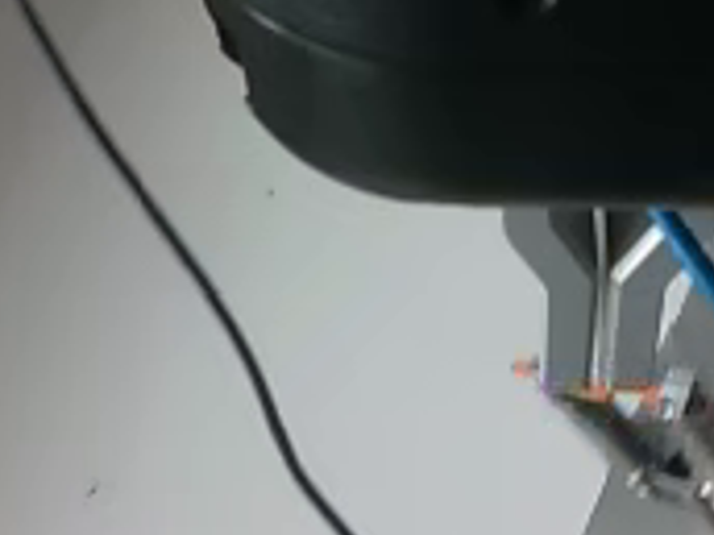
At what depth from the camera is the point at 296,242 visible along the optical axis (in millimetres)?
1478

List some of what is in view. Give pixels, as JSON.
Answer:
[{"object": "post", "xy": [711, 483]}]

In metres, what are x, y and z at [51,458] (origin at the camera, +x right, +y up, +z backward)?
(-0.349, -0.221, -1.506)

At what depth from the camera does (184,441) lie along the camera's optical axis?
1.42 m

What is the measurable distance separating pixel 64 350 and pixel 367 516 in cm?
51.1

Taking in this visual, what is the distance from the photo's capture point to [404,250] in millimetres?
1391

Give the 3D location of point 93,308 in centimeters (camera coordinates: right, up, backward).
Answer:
(-32.0, -5.2, -159.7)

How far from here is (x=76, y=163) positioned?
69.11 inches

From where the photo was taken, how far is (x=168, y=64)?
176.3 centimetres

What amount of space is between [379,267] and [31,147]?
0.66 metres

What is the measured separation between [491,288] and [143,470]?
1.453 feet

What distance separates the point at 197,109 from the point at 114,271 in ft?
0.79

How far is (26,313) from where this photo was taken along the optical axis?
1.66m

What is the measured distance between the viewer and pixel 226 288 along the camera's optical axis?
4.916 ft

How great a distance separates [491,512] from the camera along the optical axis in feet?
3.91
